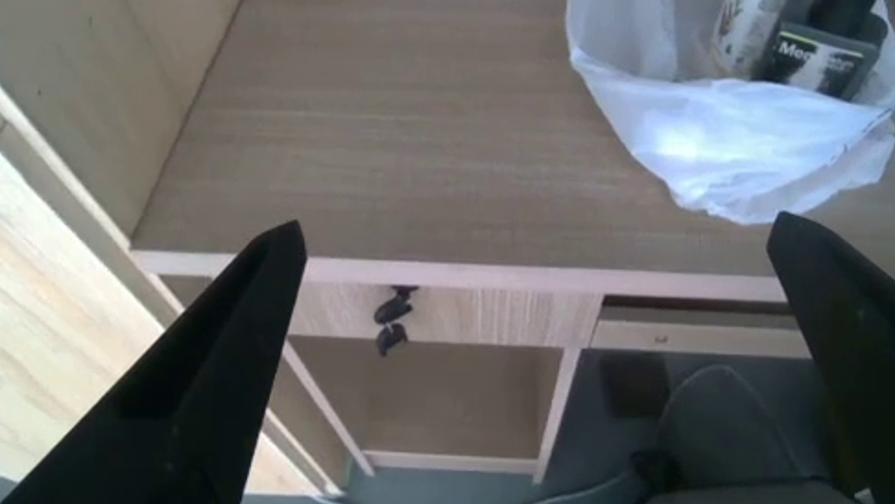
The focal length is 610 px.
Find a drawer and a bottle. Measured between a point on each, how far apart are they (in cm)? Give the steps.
Drawer: at (460, 316), depth: about 47.2 cm
Bottle: at (829, 37), depth: about 36.4 cm
Gap across the image: about 28.4 cm
Depth gap = 47.2 - 36.4 = 10.8 cm
Total distance = sqrt(gap across the image^2 + depth gap^2) = sqrt(28.4^2 + 10.8^2) = 30.4 cm
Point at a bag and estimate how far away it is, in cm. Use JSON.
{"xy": [755, 148], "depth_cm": 36.7}
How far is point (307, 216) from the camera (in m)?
0.406
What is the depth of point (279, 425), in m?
0.705
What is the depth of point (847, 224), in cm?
41.1
